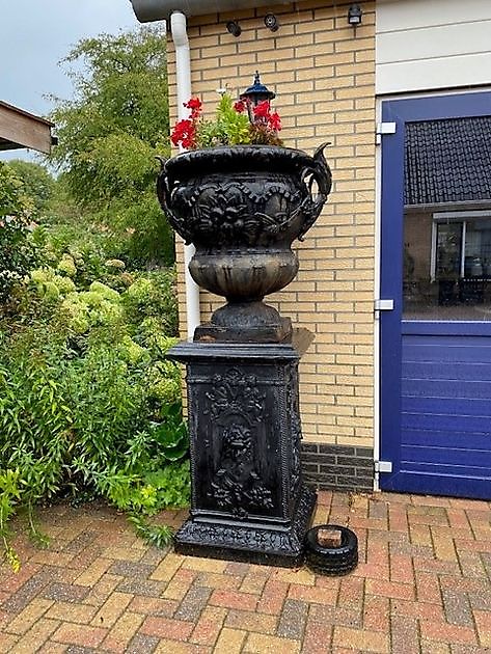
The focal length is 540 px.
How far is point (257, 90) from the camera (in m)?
2.48
